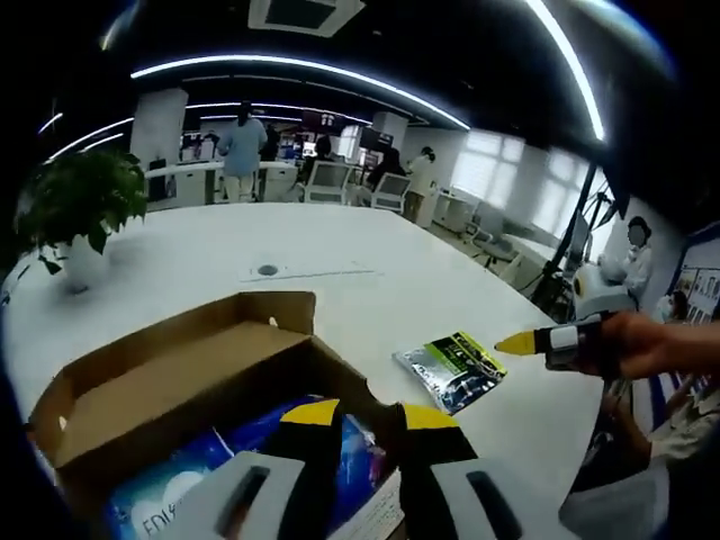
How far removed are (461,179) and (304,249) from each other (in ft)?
15.543

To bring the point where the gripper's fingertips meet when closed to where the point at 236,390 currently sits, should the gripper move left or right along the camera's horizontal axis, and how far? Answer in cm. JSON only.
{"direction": "left", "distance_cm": 9.7}

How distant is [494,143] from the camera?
350.8 cm

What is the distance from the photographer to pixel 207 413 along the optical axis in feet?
0.414

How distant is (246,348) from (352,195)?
9.479 ft

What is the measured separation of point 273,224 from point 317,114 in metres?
2.611

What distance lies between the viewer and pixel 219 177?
2.294m

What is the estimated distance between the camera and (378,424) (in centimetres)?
17.3

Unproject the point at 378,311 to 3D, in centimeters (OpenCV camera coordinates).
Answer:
(1.4, 3.4, 40.3)

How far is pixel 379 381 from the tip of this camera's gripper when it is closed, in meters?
0.165

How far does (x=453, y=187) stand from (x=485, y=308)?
185.62 inches

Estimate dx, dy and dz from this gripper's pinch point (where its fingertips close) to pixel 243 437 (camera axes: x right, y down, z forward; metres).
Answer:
(-0.095, 0.062, 0.013)

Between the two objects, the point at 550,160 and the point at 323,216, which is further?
the point at 550,160

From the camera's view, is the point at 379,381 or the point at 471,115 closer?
the point at 379,381

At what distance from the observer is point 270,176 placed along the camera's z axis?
2.414 meters

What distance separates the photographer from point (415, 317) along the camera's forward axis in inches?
16.15

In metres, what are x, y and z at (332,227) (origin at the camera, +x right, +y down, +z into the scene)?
(-0.119, -0.199, 0.719)

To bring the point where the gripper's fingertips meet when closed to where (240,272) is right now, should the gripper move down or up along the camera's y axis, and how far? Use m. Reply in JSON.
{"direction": "up", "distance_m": 0.086}

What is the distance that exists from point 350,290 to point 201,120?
19.738ft

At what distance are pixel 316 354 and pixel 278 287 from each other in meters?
0.239

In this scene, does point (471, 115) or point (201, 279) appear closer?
point (201, 279)

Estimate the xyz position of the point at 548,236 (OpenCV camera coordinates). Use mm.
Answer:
(2974, -910, 3059)

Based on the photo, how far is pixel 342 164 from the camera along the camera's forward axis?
2.258m

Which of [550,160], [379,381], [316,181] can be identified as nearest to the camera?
[379,381]

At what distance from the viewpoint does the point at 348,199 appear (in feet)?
8.958

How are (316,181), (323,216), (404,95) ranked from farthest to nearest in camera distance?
(404,95) → (316,181) → (323,216)

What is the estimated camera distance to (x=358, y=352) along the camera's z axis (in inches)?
12.26
